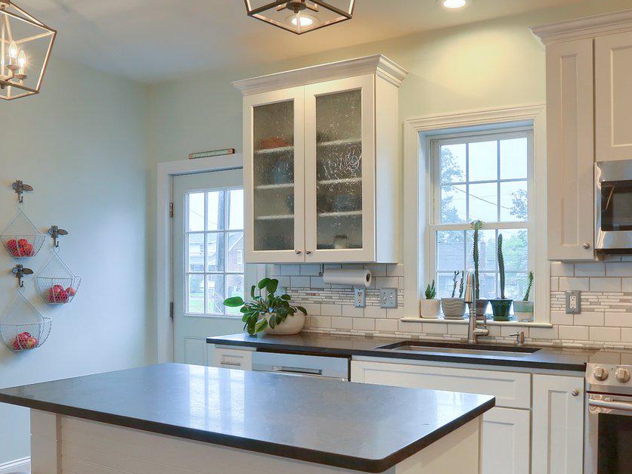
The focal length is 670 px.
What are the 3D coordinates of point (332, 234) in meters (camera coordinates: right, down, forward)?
(0.10, -0.01, 3.95)

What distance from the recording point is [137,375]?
8.17 ft

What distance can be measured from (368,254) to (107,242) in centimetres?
204

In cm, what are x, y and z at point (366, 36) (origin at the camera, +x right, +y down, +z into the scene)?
(31, -121, 414)

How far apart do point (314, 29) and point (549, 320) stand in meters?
2.40

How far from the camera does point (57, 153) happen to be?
4.49 meters

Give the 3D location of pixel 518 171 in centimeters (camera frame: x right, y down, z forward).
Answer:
(114, -36, 375)

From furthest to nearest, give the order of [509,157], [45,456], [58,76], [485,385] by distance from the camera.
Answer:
[58,76] → [509,157] → [485,385] → [45,456]

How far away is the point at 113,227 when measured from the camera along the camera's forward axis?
4847 mm

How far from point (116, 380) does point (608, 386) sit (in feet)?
6.49

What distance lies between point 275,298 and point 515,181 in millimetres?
1580

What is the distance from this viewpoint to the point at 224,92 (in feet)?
15.8

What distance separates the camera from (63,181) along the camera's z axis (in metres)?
4.51

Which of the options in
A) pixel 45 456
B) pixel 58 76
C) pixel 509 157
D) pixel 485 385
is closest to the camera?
pixel 45 456

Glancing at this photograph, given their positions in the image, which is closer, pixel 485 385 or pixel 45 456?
pixel 45 456

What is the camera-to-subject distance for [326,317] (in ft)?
14.1

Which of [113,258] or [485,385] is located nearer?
[485,385]

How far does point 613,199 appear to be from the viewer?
3057 millimetres

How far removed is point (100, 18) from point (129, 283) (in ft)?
6.33

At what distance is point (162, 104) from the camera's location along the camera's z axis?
5.14 metres

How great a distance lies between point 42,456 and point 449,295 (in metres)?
2.44

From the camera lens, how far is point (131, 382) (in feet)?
7.64

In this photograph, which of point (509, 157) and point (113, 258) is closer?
point (509, 157)
